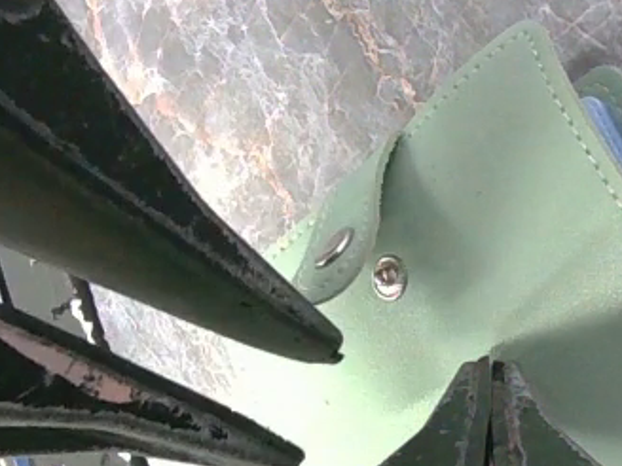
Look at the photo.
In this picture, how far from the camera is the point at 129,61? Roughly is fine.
0.27 m
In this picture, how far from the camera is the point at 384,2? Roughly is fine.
0.20 m
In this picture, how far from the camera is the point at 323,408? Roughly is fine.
0.17 m
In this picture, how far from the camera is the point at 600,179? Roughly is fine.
0.13 m
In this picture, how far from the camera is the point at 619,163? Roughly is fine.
0.13 m
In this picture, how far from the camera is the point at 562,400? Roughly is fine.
0.14 m
